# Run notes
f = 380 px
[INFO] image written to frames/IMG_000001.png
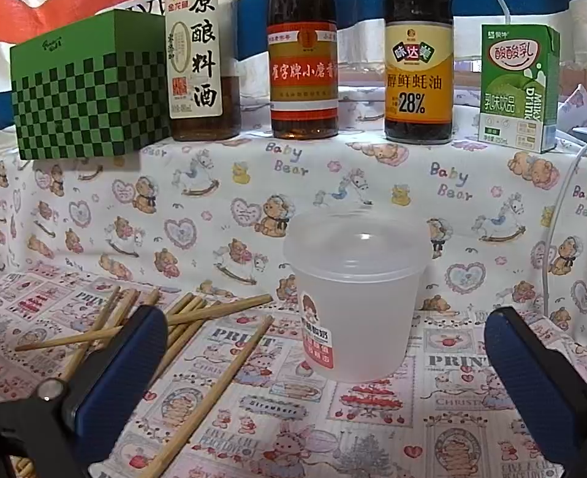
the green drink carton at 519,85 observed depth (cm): 24.7
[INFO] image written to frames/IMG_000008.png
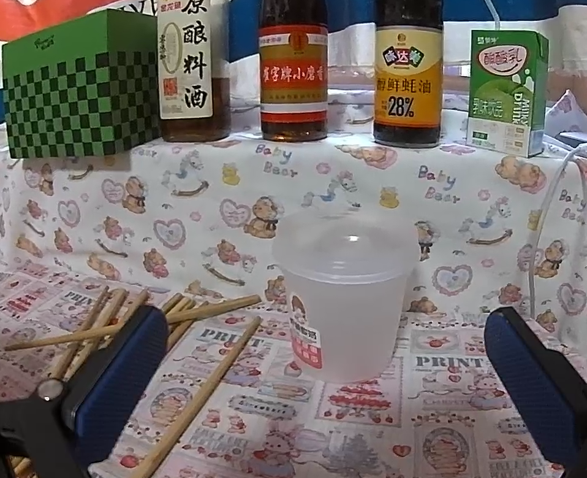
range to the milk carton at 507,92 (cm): 25.8
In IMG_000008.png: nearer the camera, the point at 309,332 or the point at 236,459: point at 236,459
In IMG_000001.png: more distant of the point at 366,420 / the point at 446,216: point at 446,216
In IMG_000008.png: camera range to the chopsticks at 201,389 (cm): 24.5
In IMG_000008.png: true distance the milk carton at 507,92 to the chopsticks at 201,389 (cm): 33.2
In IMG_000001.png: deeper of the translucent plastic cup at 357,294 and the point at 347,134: point at 347,134
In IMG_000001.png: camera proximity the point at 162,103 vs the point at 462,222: point at 462,222
